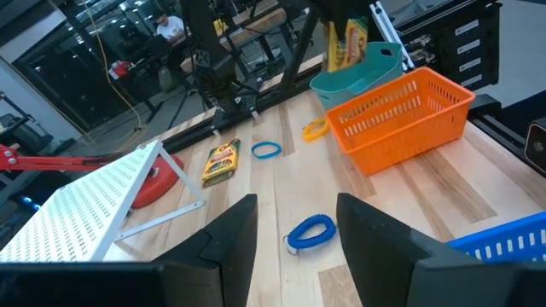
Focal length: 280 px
Tell me whether the orange basket near column 368, row 127 is left or right of the end effector.
Relative to my fingers, the orange basket near column 368, row 127 is on my right.
Along the gripper's pointing direction, would the orange basket near column 368, row 127 lie beyond a 540 mm advance? True or false?
False.
